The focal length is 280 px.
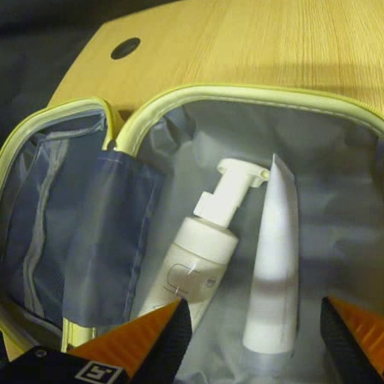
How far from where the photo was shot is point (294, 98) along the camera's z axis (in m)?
0.161

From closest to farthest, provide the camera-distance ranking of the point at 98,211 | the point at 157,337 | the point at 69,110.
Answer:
the point at 157,337 → the point at 98,211 → the point at 69,110

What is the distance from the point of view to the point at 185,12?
0.370 metres

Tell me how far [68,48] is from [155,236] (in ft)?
1.625

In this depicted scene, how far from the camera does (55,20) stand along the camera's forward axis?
362 millimetres

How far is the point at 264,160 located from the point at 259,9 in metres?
0.288

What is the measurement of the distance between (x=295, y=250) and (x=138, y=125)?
0.156 meters

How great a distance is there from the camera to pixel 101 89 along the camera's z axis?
0.374 meters

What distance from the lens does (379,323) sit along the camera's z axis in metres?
0.091

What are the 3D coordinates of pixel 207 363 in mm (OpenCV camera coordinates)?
(4, 163, 190)

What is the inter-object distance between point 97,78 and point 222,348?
43.8 cm

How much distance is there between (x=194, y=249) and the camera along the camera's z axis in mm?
178

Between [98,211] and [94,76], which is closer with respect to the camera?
[98,211]

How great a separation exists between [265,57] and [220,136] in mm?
143

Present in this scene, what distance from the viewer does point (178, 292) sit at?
6.82 inches

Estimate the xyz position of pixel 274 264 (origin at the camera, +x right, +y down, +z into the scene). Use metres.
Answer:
(0.049, 0.051, 0.158)

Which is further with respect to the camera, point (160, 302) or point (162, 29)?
point (162, 29)

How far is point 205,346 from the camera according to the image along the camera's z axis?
196 mm

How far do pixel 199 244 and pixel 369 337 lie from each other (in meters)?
0.122

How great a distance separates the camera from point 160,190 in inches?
9.20

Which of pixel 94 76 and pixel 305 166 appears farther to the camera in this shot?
pixel 94 76

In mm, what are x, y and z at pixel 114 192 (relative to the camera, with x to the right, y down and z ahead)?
(-57, 0, 196)

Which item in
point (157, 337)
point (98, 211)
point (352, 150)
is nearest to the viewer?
point (157, 337)
